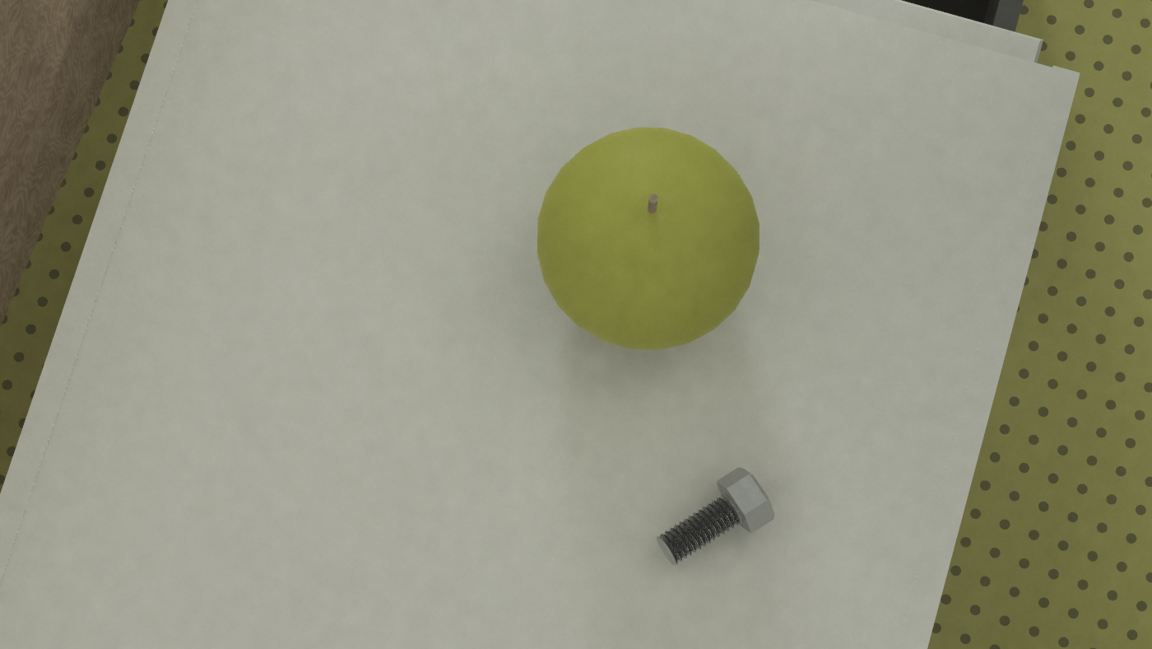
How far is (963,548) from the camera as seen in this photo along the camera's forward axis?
4.161 feet

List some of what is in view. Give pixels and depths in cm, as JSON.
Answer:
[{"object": "bolt", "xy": [720, 515], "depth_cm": 98.5}]

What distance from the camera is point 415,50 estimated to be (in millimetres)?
1032

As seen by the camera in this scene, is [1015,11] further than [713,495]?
Yes

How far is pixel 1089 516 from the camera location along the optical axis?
1.272m

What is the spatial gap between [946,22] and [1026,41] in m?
0.025

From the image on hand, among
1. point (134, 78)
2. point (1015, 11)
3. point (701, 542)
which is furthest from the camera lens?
point (134, 78)

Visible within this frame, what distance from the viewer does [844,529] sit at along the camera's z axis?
997mm

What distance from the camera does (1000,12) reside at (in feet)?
3.971

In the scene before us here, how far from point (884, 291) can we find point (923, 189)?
3.3 centimetres

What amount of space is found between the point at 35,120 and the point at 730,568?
1.179ft

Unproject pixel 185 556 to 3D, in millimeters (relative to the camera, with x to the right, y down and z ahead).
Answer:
(-111, 66, 992)

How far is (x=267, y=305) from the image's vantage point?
1.011 m

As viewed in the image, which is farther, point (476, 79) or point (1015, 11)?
point (1015, 11)

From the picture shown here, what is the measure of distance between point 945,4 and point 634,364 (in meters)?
0.351

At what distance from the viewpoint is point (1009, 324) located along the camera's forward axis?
3.324 ft

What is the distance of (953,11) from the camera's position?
1.310 meters

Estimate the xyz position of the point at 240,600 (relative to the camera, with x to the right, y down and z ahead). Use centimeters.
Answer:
(-9.5, 7.8, 98.9)
